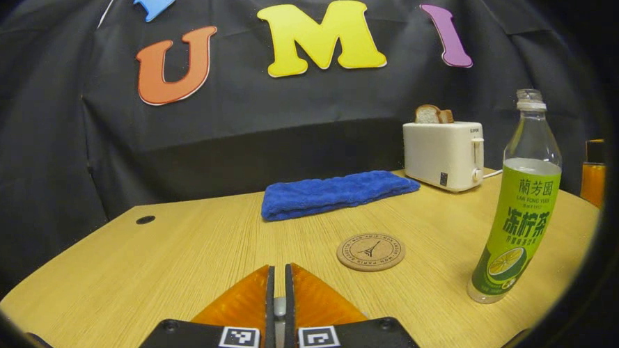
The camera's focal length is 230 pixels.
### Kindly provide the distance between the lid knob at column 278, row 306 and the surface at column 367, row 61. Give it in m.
~0.633 meters

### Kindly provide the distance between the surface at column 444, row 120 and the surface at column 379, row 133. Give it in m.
~0.186 meters

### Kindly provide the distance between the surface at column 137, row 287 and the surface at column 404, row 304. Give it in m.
~0.301 meters

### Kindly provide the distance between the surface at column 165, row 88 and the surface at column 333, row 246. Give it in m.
~0.659 meters

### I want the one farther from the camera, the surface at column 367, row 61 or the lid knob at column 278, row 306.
Looks like the surface at column 367, row 61.

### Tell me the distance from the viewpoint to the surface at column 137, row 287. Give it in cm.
I'd estimate 17.8 centimeters.

